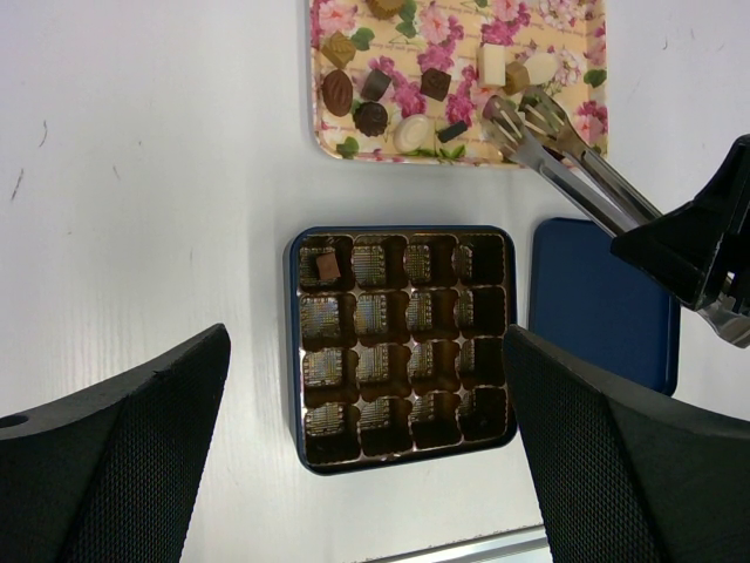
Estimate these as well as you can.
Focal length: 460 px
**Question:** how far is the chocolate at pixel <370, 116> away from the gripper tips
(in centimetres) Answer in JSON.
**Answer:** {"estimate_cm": 28.2}

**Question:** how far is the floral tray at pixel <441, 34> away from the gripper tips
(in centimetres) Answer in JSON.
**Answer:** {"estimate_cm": 36.7}

